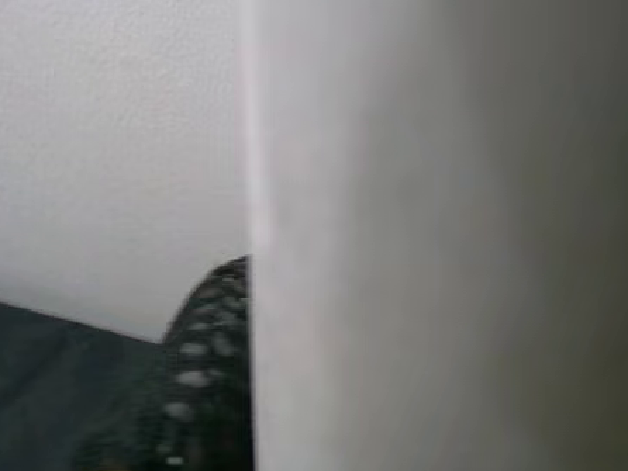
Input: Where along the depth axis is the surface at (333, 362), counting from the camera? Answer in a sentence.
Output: From the lens, the surface at (333, 362) is about 62 mm away.
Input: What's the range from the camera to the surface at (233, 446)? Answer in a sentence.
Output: From the lens, the surface at (233, 446) is about 67 mm away.
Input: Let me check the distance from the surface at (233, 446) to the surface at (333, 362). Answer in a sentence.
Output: The distance separating the surface at (233, 446) and the surface at (333, 362) is roughly 16 mm.
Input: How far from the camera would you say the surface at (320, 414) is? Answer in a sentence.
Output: The surface at (320, 414) lies at roughly 65 mm from the camera.
